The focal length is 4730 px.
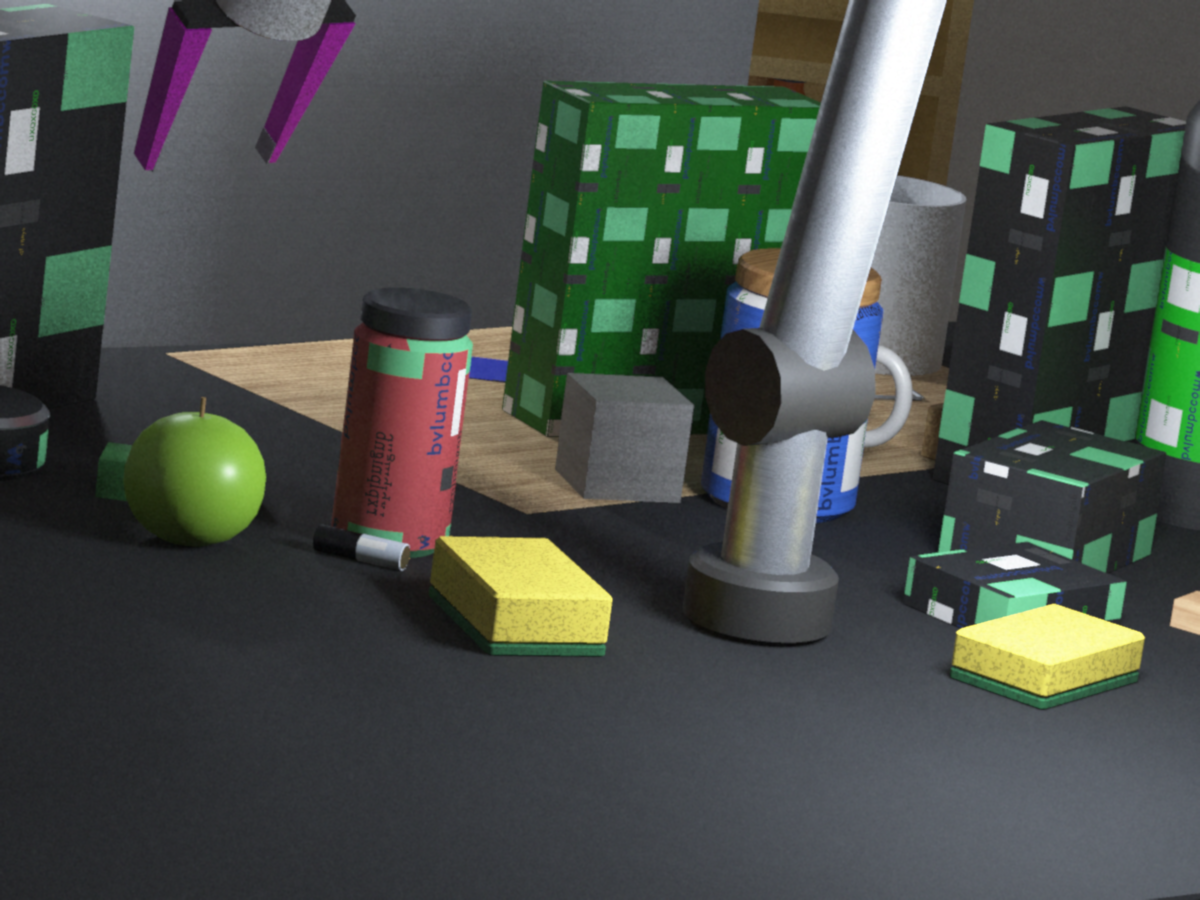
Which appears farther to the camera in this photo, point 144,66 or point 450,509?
point 144,66

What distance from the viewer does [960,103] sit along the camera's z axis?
5.203m

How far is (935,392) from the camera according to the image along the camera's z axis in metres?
3.001

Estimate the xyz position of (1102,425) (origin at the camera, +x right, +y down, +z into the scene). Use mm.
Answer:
(298, -15, 2805)

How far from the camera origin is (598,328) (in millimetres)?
2765

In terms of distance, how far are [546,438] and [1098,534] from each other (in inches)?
13.71

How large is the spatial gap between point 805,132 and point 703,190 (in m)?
0.074

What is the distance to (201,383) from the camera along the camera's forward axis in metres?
2.789

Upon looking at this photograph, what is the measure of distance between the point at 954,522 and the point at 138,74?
78.4cm

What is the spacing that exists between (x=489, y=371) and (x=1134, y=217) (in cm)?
41.2

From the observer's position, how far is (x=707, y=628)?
7.959ft

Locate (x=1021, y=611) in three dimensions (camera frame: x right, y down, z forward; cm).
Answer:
(22.1, 8.5, 247.8)

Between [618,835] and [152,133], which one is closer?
[618,835]

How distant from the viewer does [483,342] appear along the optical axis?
297.6cm

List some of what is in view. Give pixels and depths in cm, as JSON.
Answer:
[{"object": "box", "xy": [1060, 276], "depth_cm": 272.3}]

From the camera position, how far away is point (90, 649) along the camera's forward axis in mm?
2275

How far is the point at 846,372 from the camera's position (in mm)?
2407

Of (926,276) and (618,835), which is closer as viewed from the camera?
(618,835)
